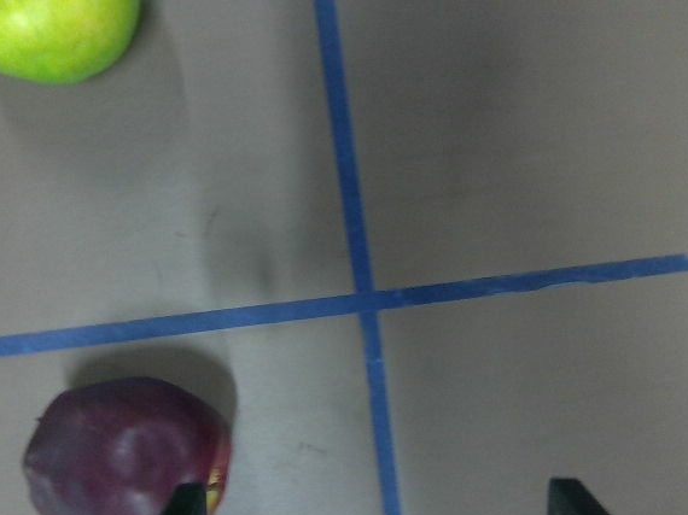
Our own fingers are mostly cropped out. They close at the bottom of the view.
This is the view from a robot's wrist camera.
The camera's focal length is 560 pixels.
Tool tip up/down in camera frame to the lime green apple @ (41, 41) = Up.
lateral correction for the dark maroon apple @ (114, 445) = Left.
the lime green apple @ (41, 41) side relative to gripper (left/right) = Left.
